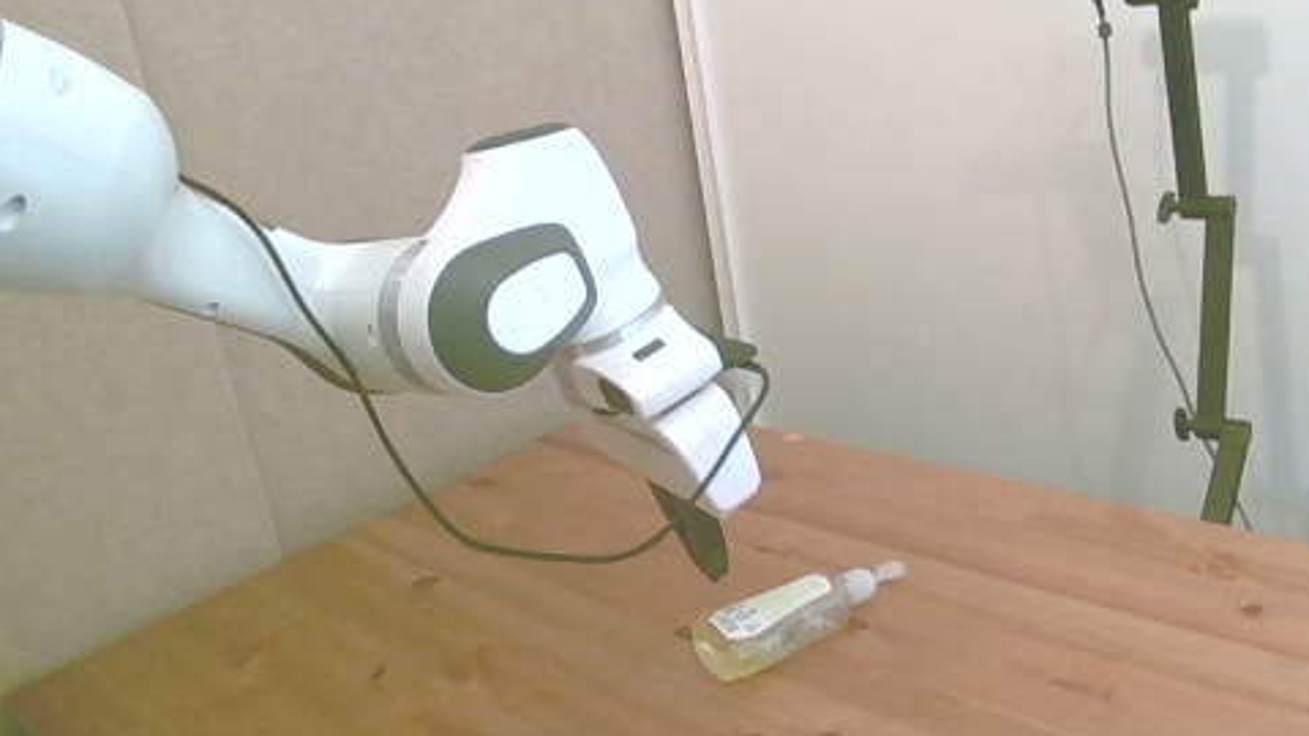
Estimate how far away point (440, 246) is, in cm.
59.9
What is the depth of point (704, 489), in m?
0.657
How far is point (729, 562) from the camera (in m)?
0.784
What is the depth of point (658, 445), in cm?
69.7
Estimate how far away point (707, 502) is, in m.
0.669
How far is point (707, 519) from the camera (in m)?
0.758
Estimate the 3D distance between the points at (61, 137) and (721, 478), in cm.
38.3
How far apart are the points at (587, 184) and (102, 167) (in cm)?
26.6
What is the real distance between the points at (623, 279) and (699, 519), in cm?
18.9
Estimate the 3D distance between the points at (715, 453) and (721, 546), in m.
0.144
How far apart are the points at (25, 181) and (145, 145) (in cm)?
5.0
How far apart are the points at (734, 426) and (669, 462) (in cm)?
5.7
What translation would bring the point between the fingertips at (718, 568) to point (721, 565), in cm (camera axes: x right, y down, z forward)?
0.2, -0.4, -0.9
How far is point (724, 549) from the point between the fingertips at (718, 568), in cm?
2.1
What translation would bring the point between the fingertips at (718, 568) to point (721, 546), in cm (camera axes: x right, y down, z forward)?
0.3, -1.9, -1.4
